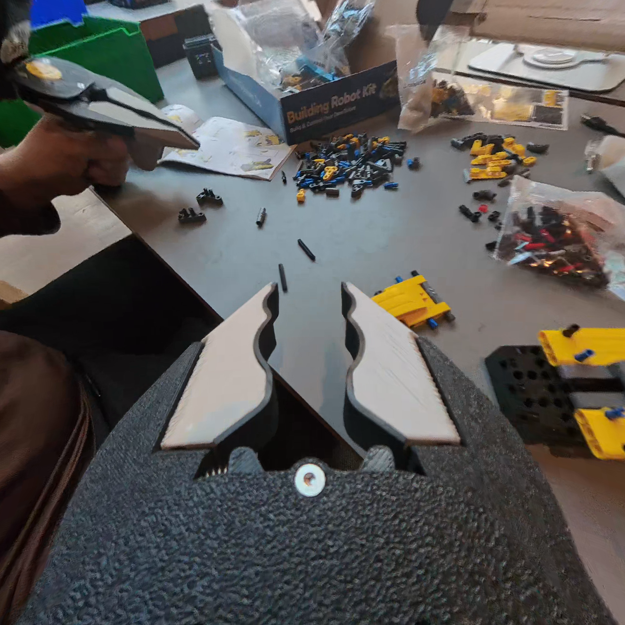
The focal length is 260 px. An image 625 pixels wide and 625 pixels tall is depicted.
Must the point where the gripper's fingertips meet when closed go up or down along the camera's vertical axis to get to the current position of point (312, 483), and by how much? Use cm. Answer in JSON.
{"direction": "down", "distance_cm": 5.0}

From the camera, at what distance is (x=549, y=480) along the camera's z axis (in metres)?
0.153

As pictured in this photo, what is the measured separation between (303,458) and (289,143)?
0.414m

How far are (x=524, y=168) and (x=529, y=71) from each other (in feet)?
0.937

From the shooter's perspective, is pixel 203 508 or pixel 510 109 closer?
pixel 203 508

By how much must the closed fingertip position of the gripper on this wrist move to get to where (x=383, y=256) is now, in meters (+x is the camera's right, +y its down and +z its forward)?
(0.070, -0.041, 0.102)

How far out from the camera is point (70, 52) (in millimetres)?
394

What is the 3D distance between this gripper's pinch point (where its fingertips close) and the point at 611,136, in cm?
35.7

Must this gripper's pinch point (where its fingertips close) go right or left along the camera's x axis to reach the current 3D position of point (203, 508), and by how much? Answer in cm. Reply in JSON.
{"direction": "left", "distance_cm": 1.9}

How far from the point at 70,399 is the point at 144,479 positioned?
1.037ft

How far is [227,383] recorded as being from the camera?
7.7cm

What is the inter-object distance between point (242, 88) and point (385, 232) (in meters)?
0.382

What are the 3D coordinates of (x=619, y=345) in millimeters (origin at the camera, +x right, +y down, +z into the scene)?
(185, 20, 158)

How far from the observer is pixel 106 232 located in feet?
4.641

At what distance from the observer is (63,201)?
5.322 feet

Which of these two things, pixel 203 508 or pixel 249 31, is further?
pixel 249 31

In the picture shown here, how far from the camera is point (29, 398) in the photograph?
243 mm

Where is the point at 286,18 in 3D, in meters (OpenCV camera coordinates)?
(-0.034, -0.394, 0.351)

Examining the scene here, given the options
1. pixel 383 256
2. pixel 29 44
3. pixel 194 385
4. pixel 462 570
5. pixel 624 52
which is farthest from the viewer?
pixel 29 44

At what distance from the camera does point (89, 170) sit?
1.033 ft

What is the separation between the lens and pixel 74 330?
369 mm

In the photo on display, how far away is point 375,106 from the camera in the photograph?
39.6 cm

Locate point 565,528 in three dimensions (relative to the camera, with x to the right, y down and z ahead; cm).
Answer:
(4.7, 4.0, 4.9)

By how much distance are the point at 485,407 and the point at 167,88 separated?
0.779 meters

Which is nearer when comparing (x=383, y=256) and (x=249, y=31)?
(x=383, y=256)

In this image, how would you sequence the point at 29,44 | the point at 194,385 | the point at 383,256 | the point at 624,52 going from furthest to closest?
the point at 29,44
the point at 624,52
the point at 383,256
the point at 194,385

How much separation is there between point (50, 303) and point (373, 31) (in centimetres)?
67.1
